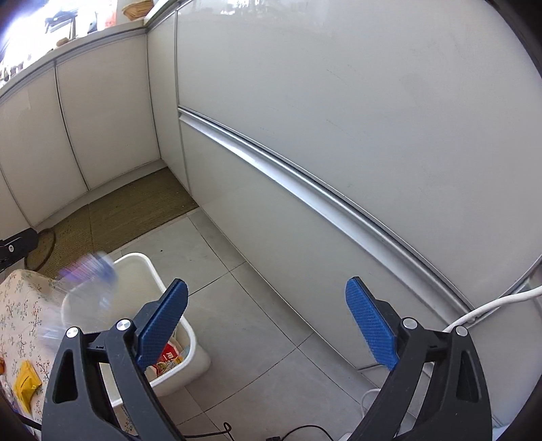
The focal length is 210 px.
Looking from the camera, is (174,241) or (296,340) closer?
(296,340)

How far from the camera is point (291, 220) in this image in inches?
12.35

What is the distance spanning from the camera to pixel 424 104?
107 millimetres

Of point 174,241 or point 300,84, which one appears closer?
point 300,84

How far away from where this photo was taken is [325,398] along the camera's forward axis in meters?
0.369

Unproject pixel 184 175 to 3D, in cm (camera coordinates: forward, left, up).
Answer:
(67.8, 28.6, 16.9)

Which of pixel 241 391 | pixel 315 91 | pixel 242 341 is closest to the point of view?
pixel 315 91

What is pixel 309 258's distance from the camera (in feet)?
1.044

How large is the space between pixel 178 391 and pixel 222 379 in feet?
0.392

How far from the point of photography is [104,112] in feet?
1.846

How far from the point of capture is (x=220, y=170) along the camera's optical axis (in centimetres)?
43.0

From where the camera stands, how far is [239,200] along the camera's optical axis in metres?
0.419

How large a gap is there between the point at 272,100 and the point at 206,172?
1.017ft

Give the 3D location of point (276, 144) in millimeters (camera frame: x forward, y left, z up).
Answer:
(266, -13, 107)

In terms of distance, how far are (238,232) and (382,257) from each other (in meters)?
0.360

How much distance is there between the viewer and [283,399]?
371 millimetres

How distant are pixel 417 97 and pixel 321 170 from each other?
5.41 inches

